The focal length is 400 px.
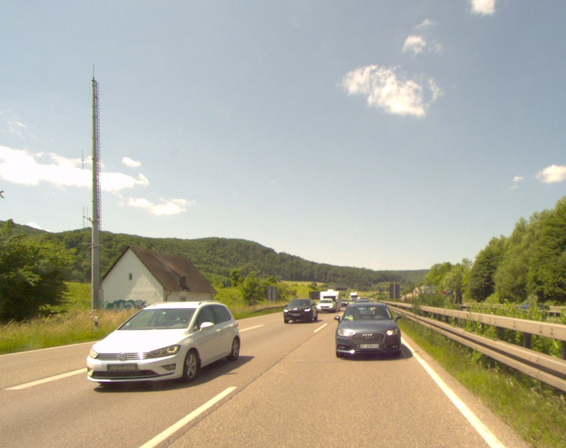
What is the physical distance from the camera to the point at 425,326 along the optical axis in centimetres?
1384

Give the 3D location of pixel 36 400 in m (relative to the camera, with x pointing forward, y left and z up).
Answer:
(7.57, 4.22, -3.16)

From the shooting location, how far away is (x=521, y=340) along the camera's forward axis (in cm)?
529

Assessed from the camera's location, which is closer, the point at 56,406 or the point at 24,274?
the point at 56,406

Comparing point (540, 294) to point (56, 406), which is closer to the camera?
point (56, 406)

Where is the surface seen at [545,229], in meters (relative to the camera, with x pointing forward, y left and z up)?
(48.69, -35.45, -0.25)

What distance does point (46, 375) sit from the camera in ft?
33.7

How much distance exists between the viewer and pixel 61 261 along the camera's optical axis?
29349 mm

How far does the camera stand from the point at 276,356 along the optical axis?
1148 centimetres

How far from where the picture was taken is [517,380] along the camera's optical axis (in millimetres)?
5633

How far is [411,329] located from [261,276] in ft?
163

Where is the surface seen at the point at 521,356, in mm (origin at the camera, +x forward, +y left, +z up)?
(5609, -3905, -2108)

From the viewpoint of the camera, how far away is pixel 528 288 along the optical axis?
53703 millimetres

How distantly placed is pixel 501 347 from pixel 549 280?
46.2 metres

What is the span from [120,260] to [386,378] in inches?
1514

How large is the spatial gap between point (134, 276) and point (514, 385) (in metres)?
40.0

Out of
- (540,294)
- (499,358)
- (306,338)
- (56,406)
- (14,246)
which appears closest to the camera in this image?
(499,358)

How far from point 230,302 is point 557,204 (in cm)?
5242

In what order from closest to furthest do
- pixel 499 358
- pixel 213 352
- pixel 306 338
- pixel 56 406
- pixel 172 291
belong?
pixel 499 358 → pixel 56 406 → pixel 213 352 → pixel 306 338 → pixel 172 291

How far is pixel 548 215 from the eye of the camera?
160 ft

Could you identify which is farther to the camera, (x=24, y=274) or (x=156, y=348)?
(x=24, y=274)

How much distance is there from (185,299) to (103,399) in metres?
37.2

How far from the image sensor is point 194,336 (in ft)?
28.0
